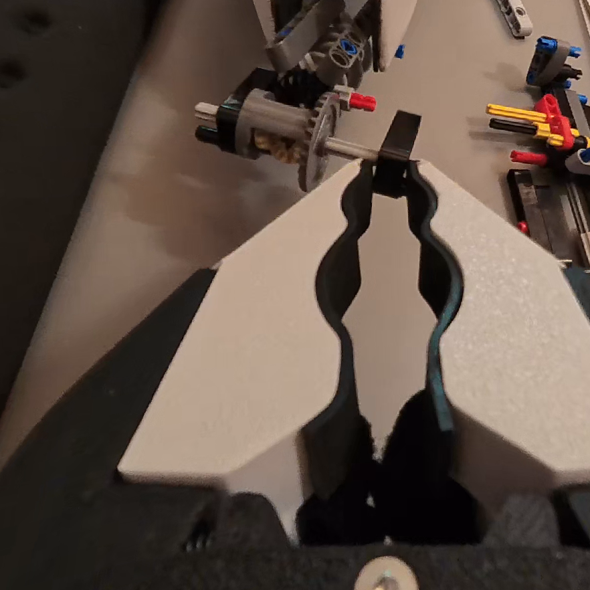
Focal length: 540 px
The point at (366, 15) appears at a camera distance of 15.8 centimeters.
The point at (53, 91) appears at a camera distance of 17.2 centimeters.
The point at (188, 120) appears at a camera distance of 19.9 centimeters.
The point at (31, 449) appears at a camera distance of 7.7 centimeters.
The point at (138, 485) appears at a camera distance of 7.1 centimeters.
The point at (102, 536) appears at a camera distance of 6.7 centimeters.
